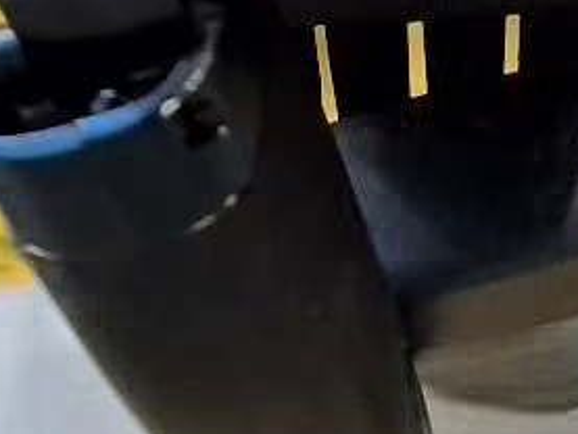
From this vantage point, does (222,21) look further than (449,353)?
No

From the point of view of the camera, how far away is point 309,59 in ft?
0.237

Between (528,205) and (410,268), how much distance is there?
0.79 inches

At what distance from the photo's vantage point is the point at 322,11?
6.9 centimetres

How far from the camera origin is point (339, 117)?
115mm

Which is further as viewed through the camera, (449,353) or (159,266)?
(449,353)

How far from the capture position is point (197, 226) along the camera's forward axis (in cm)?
6.3

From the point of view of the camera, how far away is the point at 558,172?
9.0 cm

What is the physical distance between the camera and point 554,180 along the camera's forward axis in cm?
9.0

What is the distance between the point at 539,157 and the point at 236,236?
0.170 feet

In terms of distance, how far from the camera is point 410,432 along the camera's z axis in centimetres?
9.0

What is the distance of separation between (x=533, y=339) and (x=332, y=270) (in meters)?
0.039

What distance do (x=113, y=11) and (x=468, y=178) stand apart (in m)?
0.055

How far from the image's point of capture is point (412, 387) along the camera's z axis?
9.0 cm

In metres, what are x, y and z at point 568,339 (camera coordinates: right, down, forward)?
(0.043, 0.019, 0.091)

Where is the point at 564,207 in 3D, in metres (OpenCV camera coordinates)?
(0.041, -0.002, 0.088)

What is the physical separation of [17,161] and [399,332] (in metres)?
0.050

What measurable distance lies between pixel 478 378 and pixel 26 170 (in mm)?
75

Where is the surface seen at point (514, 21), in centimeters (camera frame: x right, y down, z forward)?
(3.8, -3.4, 10.5)

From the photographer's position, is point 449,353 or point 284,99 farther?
point 449,353

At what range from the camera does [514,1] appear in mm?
75
